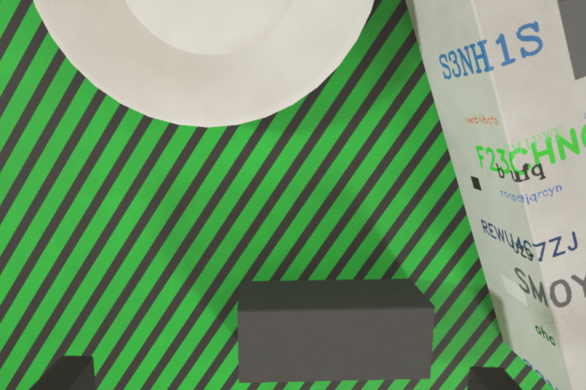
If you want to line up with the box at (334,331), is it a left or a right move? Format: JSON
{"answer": "right"}
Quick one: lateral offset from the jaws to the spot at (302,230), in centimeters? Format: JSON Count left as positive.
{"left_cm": -1.1}
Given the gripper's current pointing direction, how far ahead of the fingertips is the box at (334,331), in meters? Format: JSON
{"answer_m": 0.098}
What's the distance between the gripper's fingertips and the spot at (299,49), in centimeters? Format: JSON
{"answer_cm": 15.8}
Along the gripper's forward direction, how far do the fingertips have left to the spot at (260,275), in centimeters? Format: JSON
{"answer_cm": 13.5}
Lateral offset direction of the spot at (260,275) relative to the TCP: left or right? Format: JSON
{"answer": "left"}
